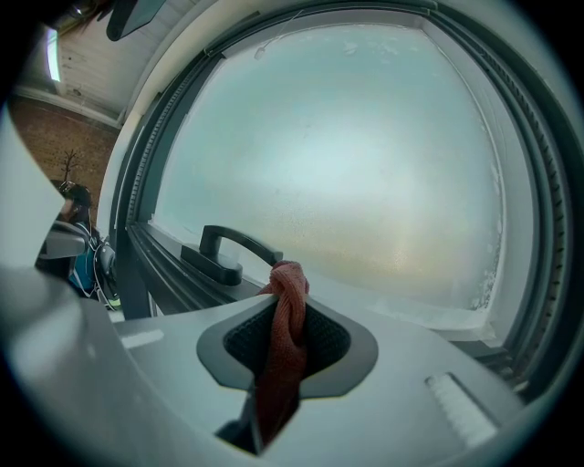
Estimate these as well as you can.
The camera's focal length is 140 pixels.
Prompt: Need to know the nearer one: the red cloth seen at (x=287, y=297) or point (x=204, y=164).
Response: The red cloth seen at (x=287, y=297)

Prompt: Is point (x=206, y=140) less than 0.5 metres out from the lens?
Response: Yes

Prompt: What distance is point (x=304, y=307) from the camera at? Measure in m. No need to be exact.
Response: Approx. 0.09 metres

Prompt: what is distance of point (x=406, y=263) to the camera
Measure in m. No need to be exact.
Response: Approx. 0.11 metres

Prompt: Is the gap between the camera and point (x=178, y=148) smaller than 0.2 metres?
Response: No

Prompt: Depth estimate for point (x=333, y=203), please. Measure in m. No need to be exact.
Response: Approx. 0.14 metres

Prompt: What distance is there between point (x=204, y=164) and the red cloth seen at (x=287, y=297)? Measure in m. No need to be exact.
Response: Approx. 0.29 metres

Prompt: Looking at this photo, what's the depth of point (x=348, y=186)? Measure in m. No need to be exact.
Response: Approx. 0.14 metres

